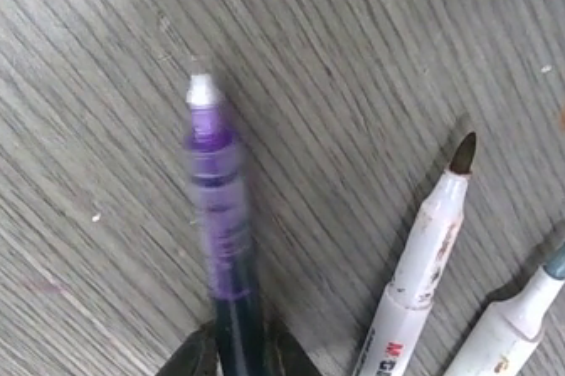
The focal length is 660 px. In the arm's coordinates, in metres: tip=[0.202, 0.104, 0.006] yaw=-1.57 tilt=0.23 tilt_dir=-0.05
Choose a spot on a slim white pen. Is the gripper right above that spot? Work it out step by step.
Slim white pen: at (406, 302)
Going straight down, the gripper lands at: (240, 343)
Error right in the image: about 0.033 m
Error up in the image: about 0.020 m
Image right, in the arm's axes = (cos(yaw), sin(yaw)) = (cos(-1.57), sin(-1.57)) = (0.001, -1.000)
Image up, in the arm's axes = (-sin(yaw), cos(yaw)) = (1.000, 0.001)
Move = error right * image right + error up * image up = 0.033 * (0.001, -1.000) + 0.020 * (1.000, 0.001) = (0.020, -0.033) m
Target = tip + move = (0.202, 0.104) + (0.020, -0.033) = (0.222, 0.071) m
Length of the move = sqrt(0.020^2 + (-0.033)^2) = 0.039 m
Lined up (within 0.02 m)? 0.039 >= 0.02, so no
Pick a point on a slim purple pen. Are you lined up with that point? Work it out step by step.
Slim purple pen: at (212, 143)
Going straight down, the gripper lands at: (240, 343)
Error right in the image: about -0.004 m
Error up in the image: about 0.053 m
Image right, in the arm's axes = (cos(yaw), sin(yaw)) = (cos(-1.57), sin(-1.57)) = (0.001, -1.000)
Image up, in the arm's axes = (-sin(yaw), cos(yaw)) = (1.000, 0.001)
Move = error right * image right + error up * image up = -0.004 * (0.001, -1.000) + 0.053 * (1.000, 0.001) = (0.053, 0.004) m
Target = tip + move = (0.202, 0.104) + (0.053, 0.004) = (0.255, 0.108) m
Length of the move = sqrt(0.053^2 + 0.004^2) = 0.053 m
Lined up (within 0.02 m)? 0.053 >= 0.02, so no
